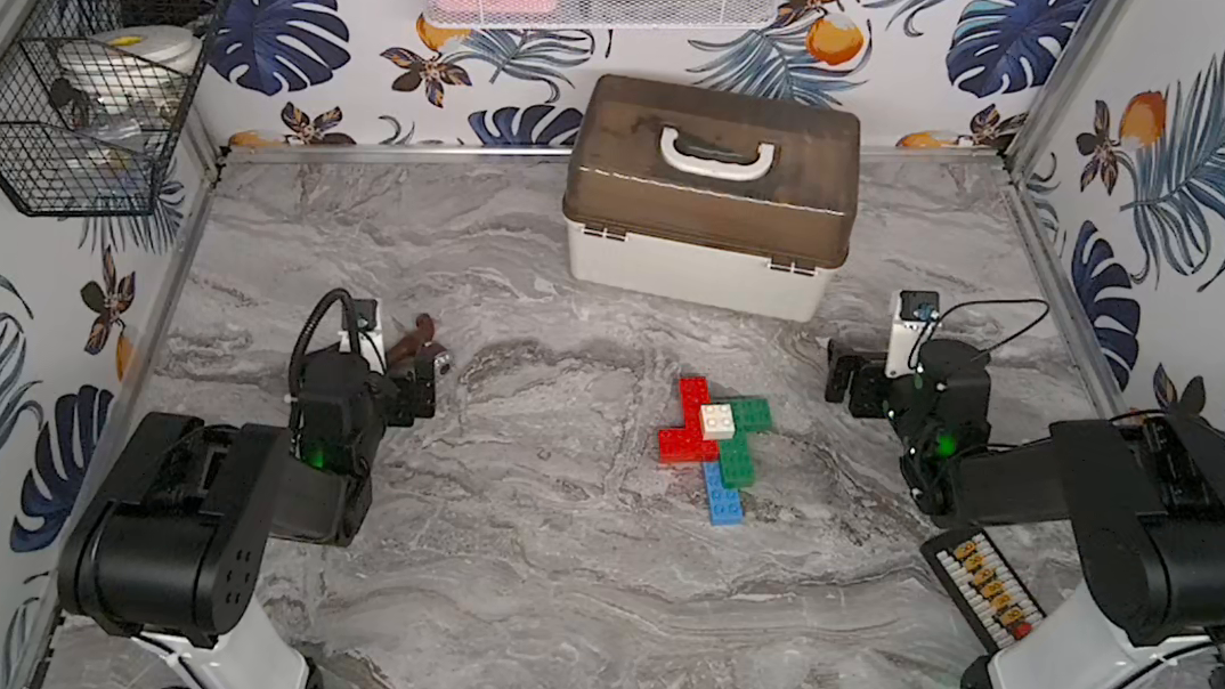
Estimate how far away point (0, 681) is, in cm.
83.3
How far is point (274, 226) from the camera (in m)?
1.17
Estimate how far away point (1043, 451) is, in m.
0.60
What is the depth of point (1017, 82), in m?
1.18
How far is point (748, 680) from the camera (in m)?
0.81
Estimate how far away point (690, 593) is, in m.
0.86
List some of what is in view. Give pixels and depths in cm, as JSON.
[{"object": "brown wooden stamp", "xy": [408, 347], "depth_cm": 100.5}, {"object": "black wire basket", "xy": [74, 91], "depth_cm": 84.4}, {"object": "brown lid storage box", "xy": [676, 196], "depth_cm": 92.8}, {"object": "black abacus tray", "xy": [973, 567], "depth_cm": 85.1}, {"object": "white bowl in basket", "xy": [118, 66], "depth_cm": 81.1}]
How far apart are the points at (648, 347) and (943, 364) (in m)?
0.37
